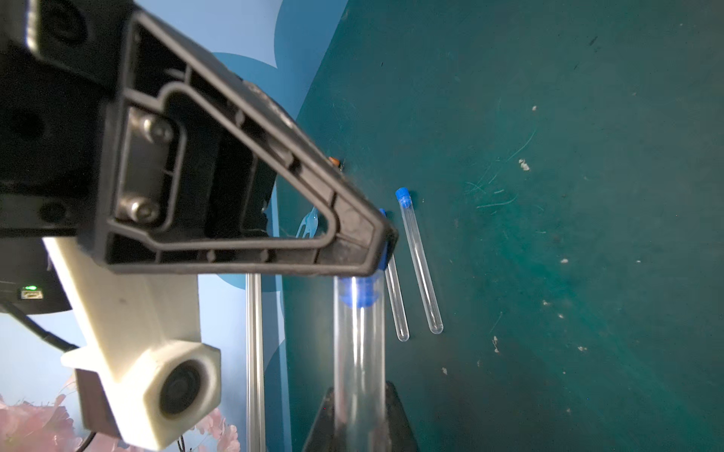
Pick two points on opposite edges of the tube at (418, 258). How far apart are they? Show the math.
Physical size ~ 15.6 cm
Endpoints: (400, 188), (438, 333)
Apparent size = sqrt((438 - 400)**2 + (333 - 188)**2) = 150 px
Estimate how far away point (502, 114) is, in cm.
22.1
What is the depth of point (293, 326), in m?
0.55
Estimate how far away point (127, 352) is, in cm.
9.7
